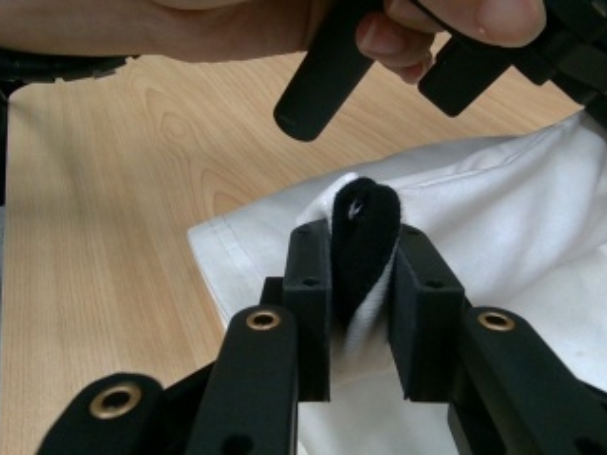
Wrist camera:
Determine whether the point at 541,54 is located at a distance greater than 20 cm from the camera. Reply YES or NO.
NO
Where along the depth axis is the point at 137,309, counting from the camera? Round it.
approx. 21 cm
distance camera the point at 429,65
Round it.
approx. 15 cm
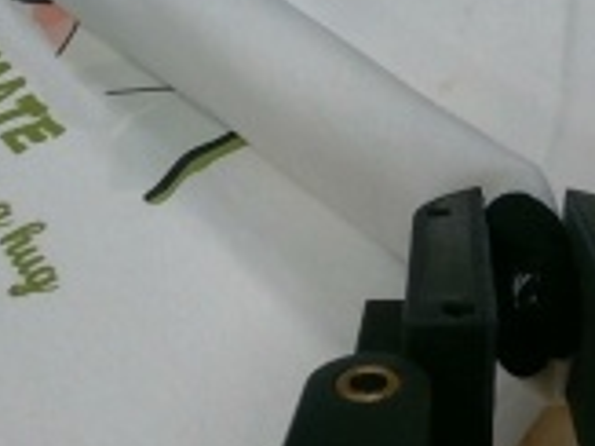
Determine whether the point at 520,221 is located at a distance greater than 22 cm from the camera. Reply YES or NO.
NO
Where along the depth axis is the point at 67,276, counting from the camera? Round it.
approx. 16 cm
distance camera the point at 388,137
Round it.
approx. 12 cm
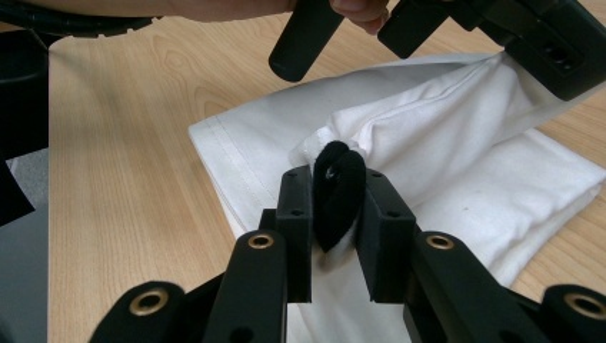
Determine whether the point at 190,255 is located at a distance greater than 30 cm from the camera. Reply YES or NO.
NO
Where along the depth axis is the point at 89,123, counting from the camera? Round it.
approx. 26 cm
distance camera the point at 235,102
Round it.
approx. 26 cm
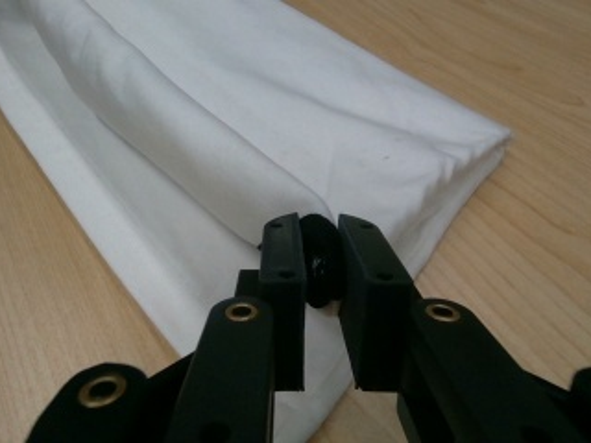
Determine whether the point at 253,23 is located at a distance greater than 39 cm from the camera. Reply YES or NO.
NO
Where along the depth axis is the point at 152,218, counting from the camera? Round it.
approx. 17 cm
distance camera the point at 518,292
Round it.
approx. 16 cm
